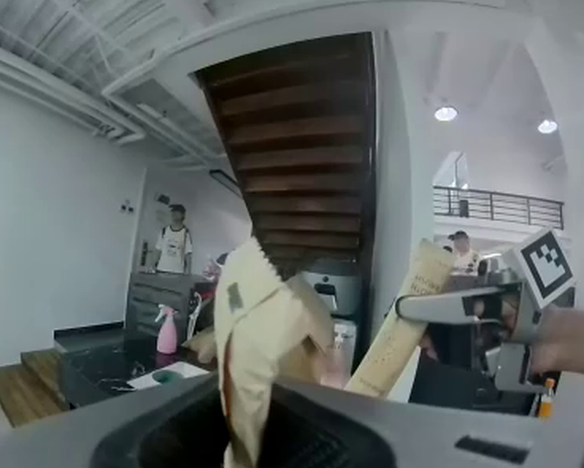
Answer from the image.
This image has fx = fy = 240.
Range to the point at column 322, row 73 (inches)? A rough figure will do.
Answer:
~69 inches
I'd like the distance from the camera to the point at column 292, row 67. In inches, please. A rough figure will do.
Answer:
~66 inches
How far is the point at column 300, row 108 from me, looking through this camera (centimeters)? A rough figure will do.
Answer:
~194 centimeters
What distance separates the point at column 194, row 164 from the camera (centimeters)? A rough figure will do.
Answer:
~339 centimeters
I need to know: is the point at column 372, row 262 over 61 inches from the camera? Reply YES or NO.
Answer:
YES
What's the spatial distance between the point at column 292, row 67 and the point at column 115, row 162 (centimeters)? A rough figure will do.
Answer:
~219 centimeters
